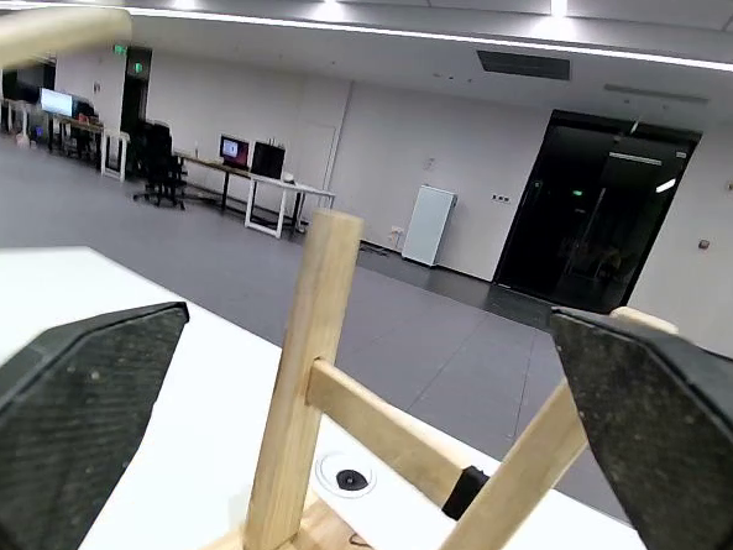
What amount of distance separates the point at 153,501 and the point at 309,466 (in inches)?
4.74

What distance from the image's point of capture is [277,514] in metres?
0.23

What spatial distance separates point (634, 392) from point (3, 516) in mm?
94

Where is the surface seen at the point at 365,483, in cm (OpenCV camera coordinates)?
(-0.1, 18.7, 32.9)

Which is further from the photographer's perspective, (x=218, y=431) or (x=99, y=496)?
(x=218, y=431)

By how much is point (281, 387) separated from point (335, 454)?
16.4 cm

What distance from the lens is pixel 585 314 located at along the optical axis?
0.08m

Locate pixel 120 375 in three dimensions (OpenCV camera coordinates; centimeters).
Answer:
(-4.5, 1.9, 6.9)

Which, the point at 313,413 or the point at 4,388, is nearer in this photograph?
the point at 4,388

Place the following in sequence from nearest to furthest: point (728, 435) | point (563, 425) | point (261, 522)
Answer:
point (728, 435) < point (563, 425) < point (261, 522)

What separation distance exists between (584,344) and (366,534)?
10.79 inches

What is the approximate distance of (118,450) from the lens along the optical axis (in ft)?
0.22

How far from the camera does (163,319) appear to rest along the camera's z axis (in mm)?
83

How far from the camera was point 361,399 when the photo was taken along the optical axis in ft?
0.69

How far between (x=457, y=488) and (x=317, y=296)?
5.00 inches

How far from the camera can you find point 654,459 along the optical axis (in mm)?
59

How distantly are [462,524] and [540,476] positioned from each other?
42 millimetres

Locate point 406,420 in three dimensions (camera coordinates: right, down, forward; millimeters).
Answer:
(21, 78, 197)

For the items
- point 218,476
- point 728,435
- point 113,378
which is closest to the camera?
point 728,435

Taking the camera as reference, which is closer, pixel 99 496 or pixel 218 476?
pixel 99 496

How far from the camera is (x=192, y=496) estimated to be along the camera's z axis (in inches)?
10.84

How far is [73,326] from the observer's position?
0.213ft

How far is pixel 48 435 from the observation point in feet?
0.17
